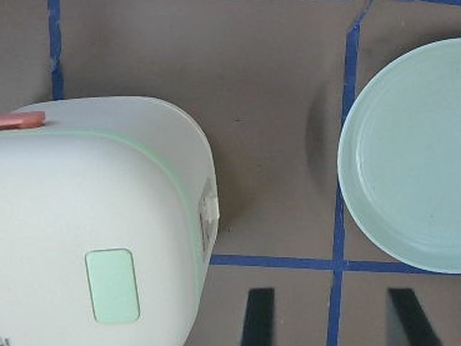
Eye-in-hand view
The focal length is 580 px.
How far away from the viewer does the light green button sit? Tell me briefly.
About 32.1 cm.
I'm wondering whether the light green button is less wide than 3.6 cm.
Yep
